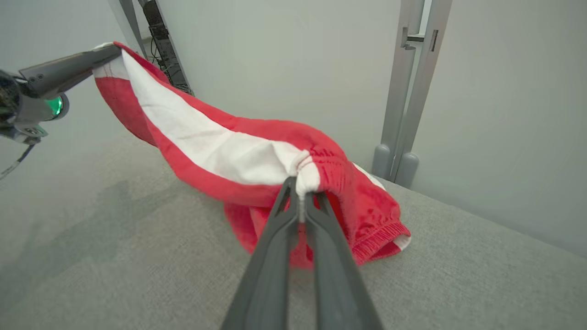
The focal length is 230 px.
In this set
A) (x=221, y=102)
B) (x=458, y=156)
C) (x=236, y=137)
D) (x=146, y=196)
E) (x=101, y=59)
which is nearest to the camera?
(x=236, y=137)

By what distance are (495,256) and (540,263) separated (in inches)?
1.74

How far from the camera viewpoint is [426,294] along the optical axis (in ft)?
0.626

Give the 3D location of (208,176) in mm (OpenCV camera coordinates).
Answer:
(-57, 9, 154)

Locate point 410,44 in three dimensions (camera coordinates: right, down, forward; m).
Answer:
(0.223, -0.227, 0.421)

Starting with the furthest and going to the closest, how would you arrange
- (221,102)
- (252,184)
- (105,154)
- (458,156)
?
(221,102) → (458,156) → (105,154) → (252,184)

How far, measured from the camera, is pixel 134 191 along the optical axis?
327 mm

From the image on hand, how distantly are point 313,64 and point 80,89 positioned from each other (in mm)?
730

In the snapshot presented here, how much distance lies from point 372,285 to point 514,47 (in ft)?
1.356

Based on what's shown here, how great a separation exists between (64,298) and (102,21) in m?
0.829

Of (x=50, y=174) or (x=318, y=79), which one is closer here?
(x=50, y=174)

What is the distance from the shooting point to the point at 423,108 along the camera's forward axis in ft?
1.531

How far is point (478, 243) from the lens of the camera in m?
0.232

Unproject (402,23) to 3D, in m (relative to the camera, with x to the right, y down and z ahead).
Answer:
(0.204, -0.261, 0.412)

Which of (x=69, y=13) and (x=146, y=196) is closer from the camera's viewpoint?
(x=146, y=196)

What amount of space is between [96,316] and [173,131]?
18.6 cm

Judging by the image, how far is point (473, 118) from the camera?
417 millimetres

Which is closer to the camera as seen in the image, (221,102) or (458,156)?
(458,156)

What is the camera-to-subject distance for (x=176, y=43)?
0.972 meters

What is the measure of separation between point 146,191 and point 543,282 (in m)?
0.463

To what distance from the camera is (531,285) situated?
191mm

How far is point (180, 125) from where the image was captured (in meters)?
0.187

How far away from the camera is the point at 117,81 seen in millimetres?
227
